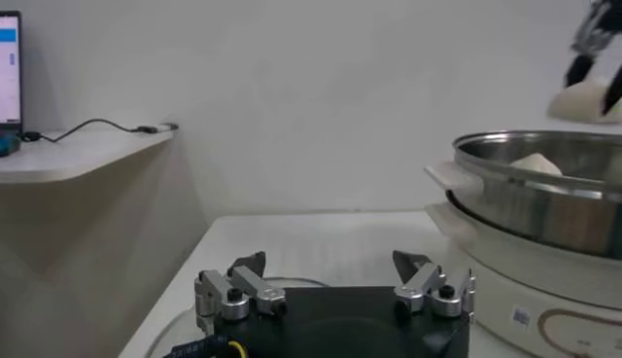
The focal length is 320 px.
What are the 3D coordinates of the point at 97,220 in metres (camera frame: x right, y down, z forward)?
(-0.544, 0.096, 0.795)

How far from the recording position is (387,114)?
0.704 meters

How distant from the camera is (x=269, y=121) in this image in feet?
2.344

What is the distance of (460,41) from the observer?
0.652 metres

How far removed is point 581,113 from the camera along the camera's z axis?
0.364 meters

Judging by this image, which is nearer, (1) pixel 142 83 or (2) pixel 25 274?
(1) pixel 142 83

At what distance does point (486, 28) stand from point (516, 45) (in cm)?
7.4

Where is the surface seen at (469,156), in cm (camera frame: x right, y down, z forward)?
(18.4, -3.0, 37.6)

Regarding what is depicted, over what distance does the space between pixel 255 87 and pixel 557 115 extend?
0.538 meters

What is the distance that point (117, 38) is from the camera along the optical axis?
664mm

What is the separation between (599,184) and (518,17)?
20.18 inches

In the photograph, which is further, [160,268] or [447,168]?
[160,268]

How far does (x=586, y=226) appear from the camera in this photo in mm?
290

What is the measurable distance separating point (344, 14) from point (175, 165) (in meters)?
0.503

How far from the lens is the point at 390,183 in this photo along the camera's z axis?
756 millimetres

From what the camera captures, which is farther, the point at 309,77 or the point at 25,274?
the point at 25,274

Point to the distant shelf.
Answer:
(87,151)

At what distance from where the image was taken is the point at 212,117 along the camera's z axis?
2.342 feet
